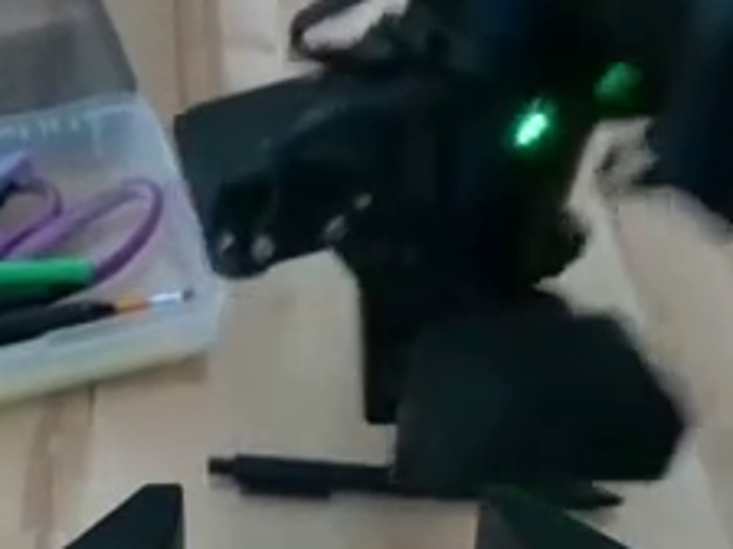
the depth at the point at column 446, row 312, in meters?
0.270
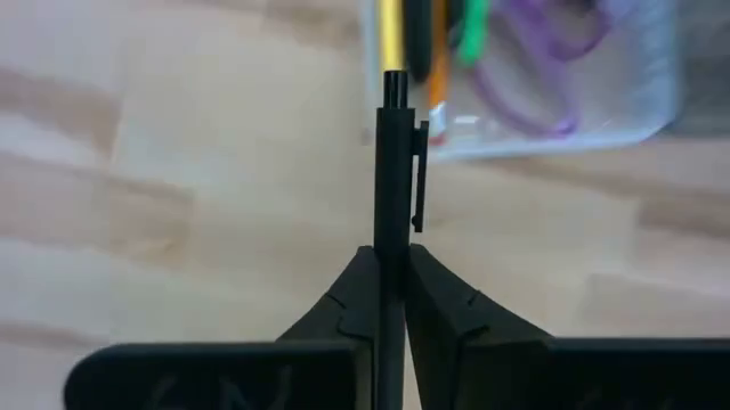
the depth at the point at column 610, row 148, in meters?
0.198
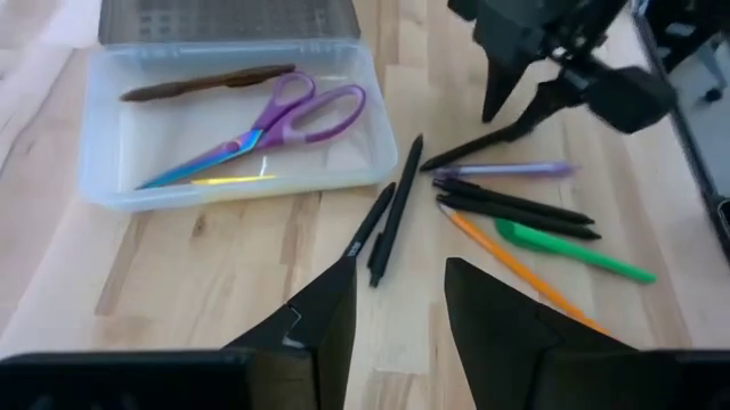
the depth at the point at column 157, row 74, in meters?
0.302
